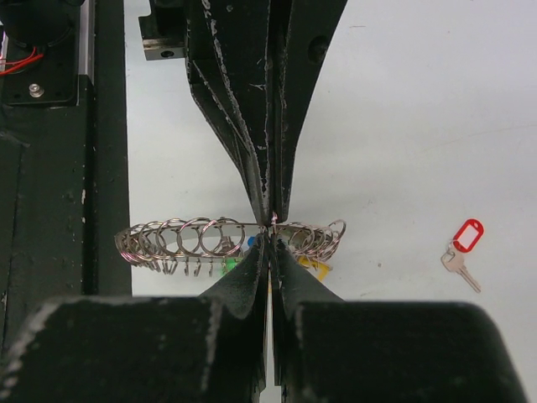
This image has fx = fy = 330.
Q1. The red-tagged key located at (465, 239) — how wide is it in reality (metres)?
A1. 0.023

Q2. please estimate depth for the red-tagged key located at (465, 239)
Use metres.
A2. 0.368

